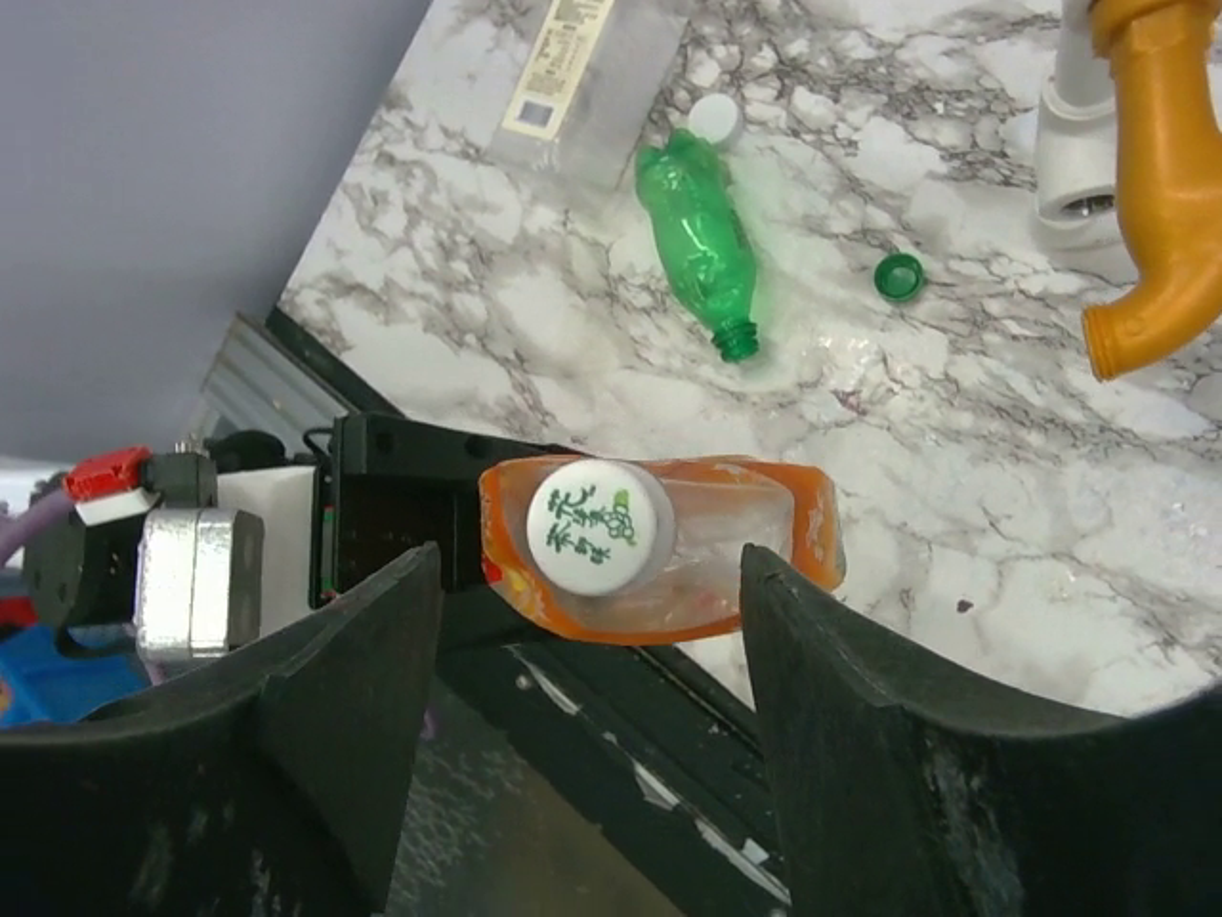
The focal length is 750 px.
Question: In the picture, is the orange tap further left or further right than the small white cap at pixel (715, 119)?
Answer: Right.

Question: The gripper's maximum opening is 3 cm. Is the slim green bottle too wide to go between the fingers?
Answer: Yes.

Question: To reach the slim green bottle, which way would the orange tap need to slide across the image, right or left?
Answer: Left.

Question: If a person carried the orange tap to the small white cap at pixel (715, 119), would they be moving it farther from the camera or closer to the camera?
Answer: Farther.

Question: Depth check: is the orange tap closer to or farther from the camera than the slim green bottle is? Answer closer or farther.
Answer: Closer.

